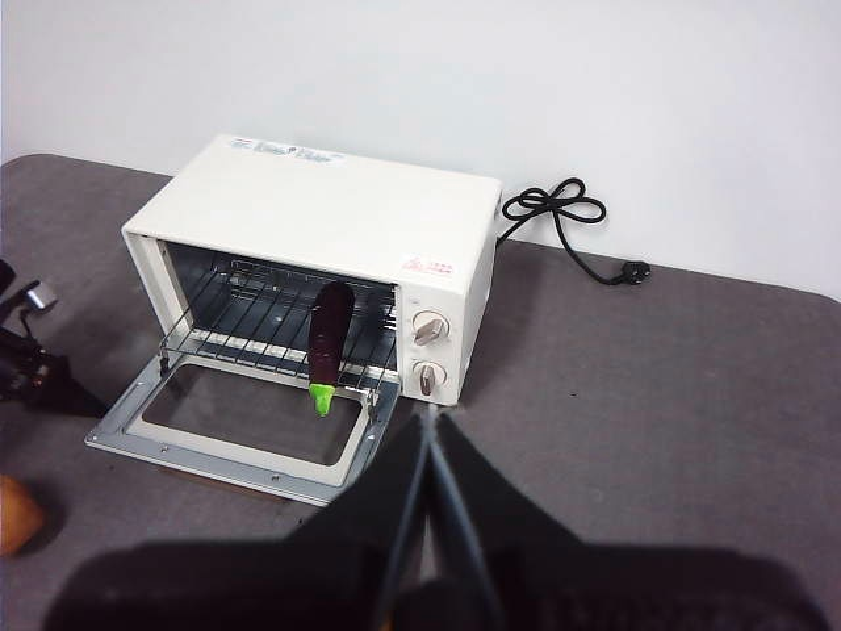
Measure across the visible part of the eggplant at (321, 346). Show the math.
Real size: about 3.7 cm
Edge pixels: (308, 343), (342, 351)
Apparent size = sqrt((342 - 308)^2 + (351 - 343)^2) = 35 px
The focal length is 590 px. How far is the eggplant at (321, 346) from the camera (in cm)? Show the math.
Depth = focal length * real size / apparent size = 590 * 3.7 / 35 = 62.4 cm
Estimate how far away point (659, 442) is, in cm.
68.8
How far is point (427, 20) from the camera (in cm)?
76.6
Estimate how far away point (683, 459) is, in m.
0.673
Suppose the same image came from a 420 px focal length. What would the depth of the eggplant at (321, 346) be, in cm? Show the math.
Depth = focal length * real size / apparent size = 420 * 3.7 / 35 = 44.4 cm
